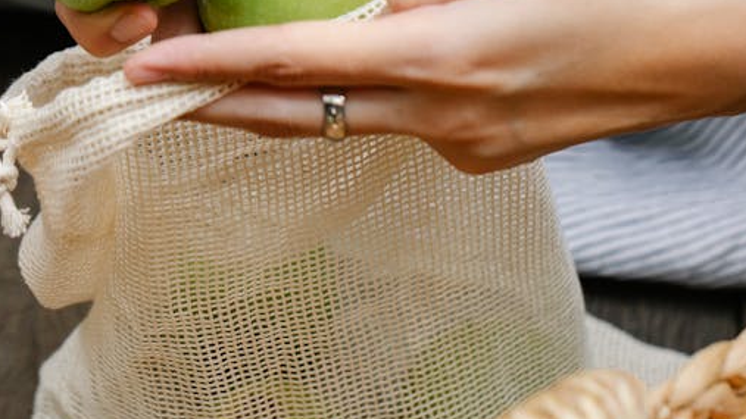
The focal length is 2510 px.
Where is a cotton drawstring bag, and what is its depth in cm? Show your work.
Pixel: (253, 321)
Opposite edges: (69, 335), (580, 302)
Size in pixels = √((580 − 69)² + (335 − 302)²) = 512 px
Real size ≈ 18.5 cm
Distance = focal length × real size ÷ size in pixels = 2510 × 18.5 ÷ 512 = 90.7 cm
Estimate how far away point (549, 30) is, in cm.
82.5
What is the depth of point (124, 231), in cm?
88.0
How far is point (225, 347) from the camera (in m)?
0.896
